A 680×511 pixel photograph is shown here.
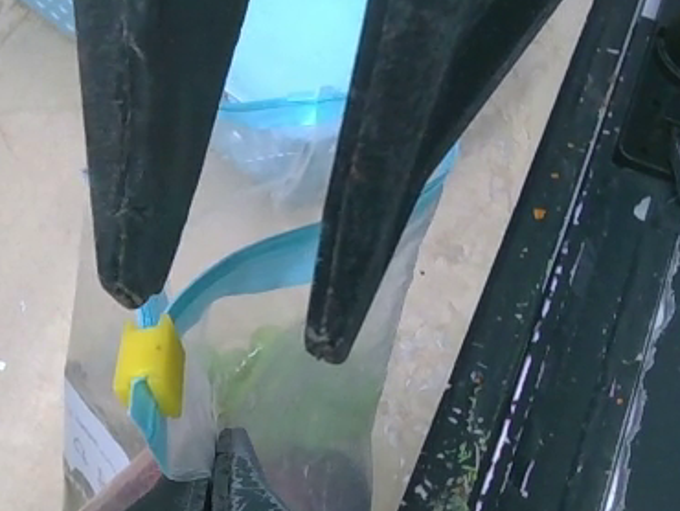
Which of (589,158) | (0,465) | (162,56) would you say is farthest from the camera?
(589,158)

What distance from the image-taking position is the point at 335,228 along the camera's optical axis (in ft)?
0.266

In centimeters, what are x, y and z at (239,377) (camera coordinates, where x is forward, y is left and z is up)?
(14.3, 2.0, -2.5)

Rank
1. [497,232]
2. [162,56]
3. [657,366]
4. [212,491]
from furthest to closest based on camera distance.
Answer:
[497,232]
[657,366]
[212,491]
[162,56]

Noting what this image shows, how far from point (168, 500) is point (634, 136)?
0.457 m

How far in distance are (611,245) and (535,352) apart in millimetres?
88

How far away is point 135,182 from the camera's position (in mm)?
82

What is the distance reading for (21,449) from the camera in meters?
0.356

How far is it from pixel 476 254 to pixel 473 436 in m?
0.112

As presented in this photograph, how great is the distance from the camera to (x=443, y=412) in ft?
1.303

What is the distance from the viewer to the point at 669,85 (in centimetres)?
50.8

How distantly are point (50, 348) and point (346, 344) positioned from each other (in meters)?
0.337

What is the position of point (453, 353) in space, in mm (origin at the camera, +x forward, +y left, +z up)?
(414, -63, -57)

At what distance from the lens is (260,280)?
0.139 metres

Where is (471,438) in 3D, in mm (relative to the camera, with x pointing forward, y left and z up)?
(393, -71, -100)

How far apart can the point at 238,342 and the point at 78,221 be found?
12.49 inches

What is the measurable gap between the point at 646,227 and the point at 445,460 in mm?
197

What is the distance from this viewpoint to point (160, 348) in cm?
10.4

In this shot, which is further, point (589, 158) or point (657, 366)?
point (589, 158)

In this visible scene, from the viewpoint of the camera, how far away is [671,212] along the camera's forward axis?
0.468 m

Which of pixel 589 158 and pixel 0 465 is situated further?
pixel 589 158

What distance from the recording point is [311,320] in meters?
0.090

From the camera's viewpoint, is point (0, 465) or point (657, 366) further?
point (657, 366)
